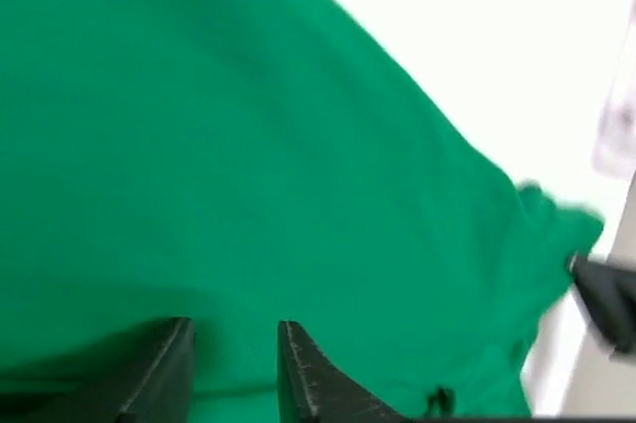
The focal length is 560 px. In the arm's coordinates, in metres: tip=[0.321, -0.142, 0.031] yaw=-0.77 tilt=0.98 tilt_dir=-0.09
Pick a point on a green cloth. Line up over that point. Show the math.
Green cloth: pixel (88, 130)
Going straight down, the gripper lands at: (189, 315)
Offset right in the picture ≈ -0.027 m
Offset up in the picture ≈ 0.054 m
Picture right, in the arm's axes = (cos(yaw), sin(yaw)) = (cos(-0.77), sin(-0.77)) = (0.718, -0.696)
Picture up, in the arm's axes = (-sin(yaw), cos(yaw)) = (0.696, 0.718)
Move = offset right × picture right + offset up × picture up = -0.027 × (0.718, -0.696) + 0.054 × (0.696, 0.718) = (0.018, 0.058) m
New position = tip + move = (0.321, -0.142) + (0.018, 0.058) = (0.339, -0.084) m
Length of the move = √(0.018² + 0.058²) = 0.061 m
Lined up before moving (within 0.02 m)? 0.061 ≥ 0.02, so no
